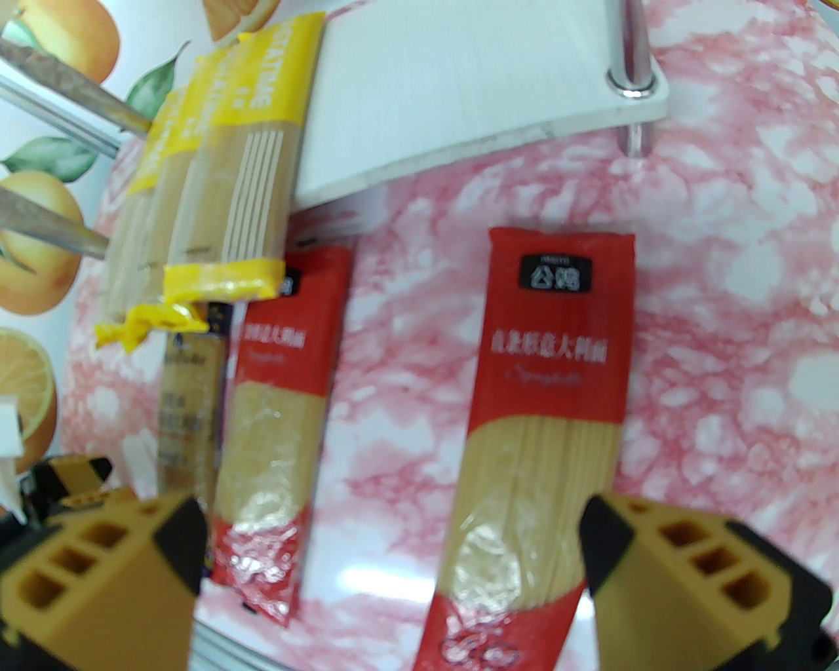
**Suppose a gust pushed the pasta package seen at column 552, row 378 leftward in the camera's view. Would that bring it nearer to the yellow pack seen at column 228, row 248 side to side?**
Yes

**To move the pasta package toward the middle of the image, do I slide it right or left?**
Left

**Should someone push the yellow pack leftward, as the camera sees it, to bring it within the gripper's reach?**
No

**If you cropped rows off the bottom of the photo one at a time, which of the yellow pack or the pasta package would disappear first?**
The pasta package

